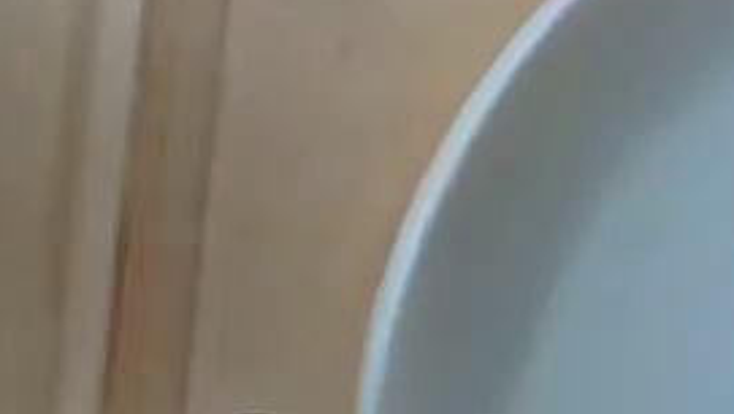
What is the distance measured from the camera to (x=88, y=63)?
0.13 m

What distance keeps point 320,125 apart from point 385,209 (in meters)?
0.02

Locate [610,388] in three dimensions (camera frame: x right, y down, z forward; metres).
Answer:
(0.041, 0.031, 0.148)

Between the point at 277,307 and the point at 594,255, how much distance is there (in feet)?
0.17

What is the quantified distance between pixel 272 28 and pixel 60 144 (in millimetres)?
36

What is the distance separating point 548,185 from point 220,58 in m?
0.05

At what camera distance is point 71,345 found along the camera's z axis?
0.419 ft

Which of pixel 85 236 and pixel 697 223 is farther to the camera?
pixel 697 223

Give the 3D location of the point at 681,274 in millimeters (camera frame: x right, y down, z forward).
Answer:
(52, 12, 150)

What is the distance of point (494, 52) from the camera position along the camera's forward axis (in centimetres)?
14.4

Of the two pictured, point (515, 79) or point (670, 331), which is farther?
point (670, 331)

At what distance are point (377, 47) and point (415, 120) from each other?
0.01 meters

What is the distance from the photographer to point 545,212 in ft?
0.45

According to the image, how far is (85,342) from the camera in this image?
0.13 m

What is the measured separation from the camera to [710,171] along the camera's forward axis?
14.8 cm

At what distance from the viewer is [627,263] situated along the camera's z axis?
14.6cm

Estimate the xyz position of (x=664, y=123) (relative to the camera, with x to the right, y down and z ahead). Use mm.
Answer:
(46, -13, 143)

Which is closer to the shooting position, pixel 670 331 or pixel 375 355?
pixel 375 355

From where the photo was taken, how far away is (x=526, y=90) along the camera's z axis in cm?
13.1

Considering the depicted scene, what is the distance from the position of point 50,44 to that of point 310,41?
0.04 metres

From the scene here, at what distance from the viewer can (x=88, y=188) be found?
127 mm
